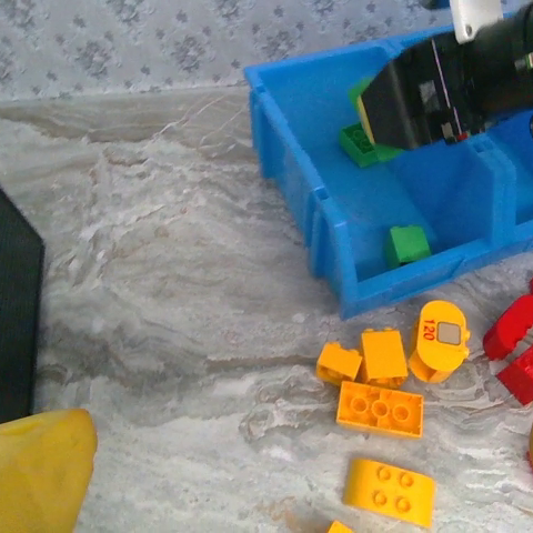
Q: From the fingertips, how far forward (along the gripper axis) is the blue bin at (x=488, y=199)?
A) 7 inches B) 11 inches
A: B) 11 inches
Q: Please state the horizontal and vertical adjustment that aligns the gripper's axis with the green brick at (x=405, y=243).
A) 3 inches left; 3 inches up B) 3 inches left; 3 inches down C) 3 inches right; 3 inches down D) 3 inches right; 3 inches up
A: C) 3 inches right; 3 inches down
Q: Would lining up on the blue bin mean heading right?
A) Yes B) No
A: A) Yes
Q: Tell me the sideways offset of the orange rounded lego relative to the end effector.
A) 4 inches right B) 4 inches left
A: A) 4 inches right
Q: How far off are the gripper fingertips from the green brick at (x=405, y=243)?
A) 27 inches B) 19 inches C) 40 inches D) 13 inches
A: D) 13 inches
